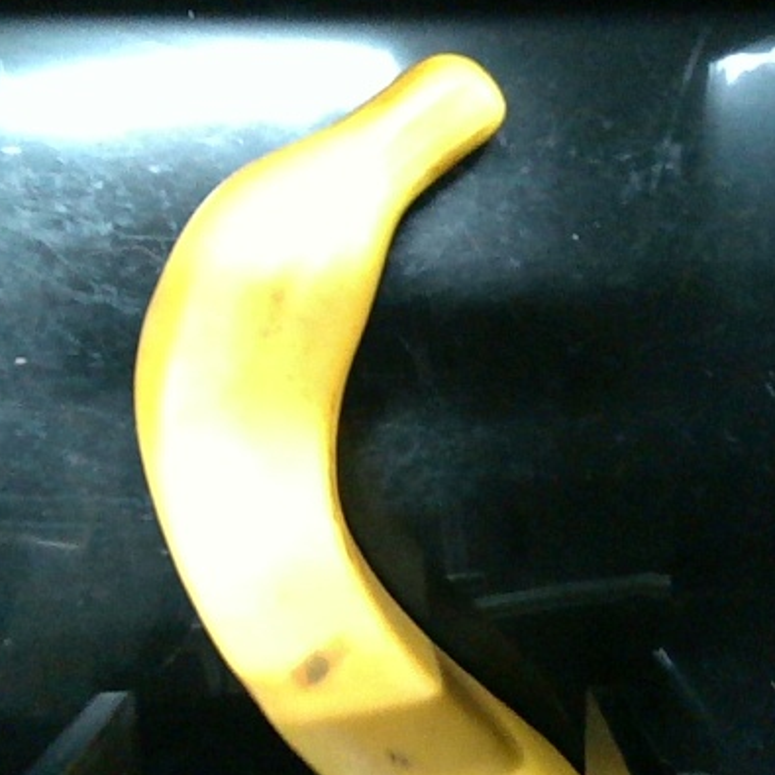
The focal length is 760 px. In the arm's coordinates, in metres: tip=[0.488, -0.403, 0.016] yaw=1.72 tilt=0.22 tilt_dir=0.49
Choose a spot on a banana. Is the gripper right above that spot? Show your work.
Banana: at (261, 301)
Where the gripper would land: (366, 706)
Offset right in the image ≈ -0.014 m
Offset up in the image ≈ 0.089 m
Image right, in the arm's axes = (cos(yaw), sin(yaw)) = (cos(1.72), sin(1.72)) = (-0.149, 0.989)
Image up, in the arm's axes = (-sin(yaw), cos(yaw)) = (-0.989, -0.149)
Move = offset right × image right + offset up × image up = -0.014 × (-0.149, 0.989) + 0.089 × (-0.989, -0.149) = (-0.086, -0.027) m
Goal = tip + move = (0.488, -0.403) + (-0.086, -0.027) = (0.402, -0.430) m
Length of the move = √((-0.086)² + (-0.027)²) = 0.090 m
Lined up (within 0.02 m)? 0.090 ≥ 0.02, so no
